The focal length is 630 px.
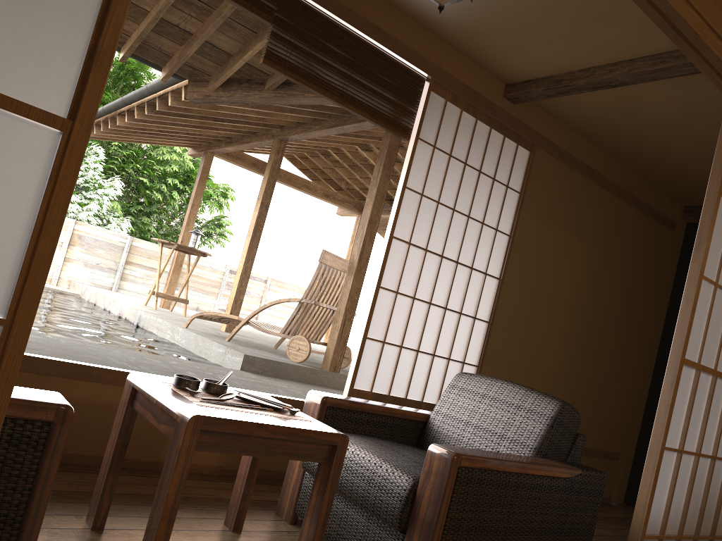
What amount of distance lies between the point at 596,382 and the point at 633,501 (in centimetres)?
116

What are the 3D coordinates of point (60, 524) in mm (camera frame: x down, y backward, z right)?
(753, -1949, -935)

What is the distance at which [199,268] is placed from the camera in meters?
9.17

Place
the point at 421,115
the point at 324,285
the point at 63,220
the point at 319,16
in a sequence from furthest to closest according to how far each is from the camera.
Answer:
the point at 324,285
the point at 421,115
the point at 319,16
the point at 63,220

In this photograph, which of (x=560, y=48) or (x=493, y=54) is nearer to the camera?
(x=560, y=48)

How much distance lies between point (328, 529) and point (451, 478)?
24.6 inches

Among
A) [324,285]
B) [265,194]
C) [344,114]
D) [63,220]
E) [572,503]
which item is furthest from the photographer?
[265,194]

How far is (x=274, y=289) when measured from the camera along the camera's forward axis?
9.94 meters

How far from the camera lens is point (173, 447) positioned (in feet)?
5.43

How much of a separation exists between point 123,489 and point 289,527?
65 cm

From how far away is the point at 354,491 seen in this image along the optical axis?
2195 millimetres

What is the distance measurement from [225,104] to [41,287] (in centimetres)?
382

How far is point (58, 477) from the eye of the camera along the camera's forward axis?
7.71 feet

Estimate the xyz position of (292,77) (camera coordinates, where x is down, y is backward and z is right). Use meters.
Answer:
(-1.00, -3.04, -0.33)

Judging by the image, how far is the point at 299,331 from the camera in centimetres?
481

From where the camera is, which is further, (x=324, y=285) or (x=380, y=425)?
(x=324, y=285)

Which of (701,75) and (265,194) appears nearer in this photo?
(701,75)

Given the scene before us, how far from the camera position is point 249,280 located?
9669 millimetres

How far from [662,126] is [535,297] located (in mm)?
1311

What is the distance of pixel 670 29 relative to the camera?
189cm

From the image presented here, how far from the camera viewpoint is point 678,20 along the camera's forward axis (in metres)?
1.83

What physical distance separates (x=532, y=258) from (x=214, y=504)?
8.58ft

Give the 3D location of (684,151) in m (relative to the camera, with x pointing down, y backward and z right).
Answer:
(-0.87, -4.10, 2.12)
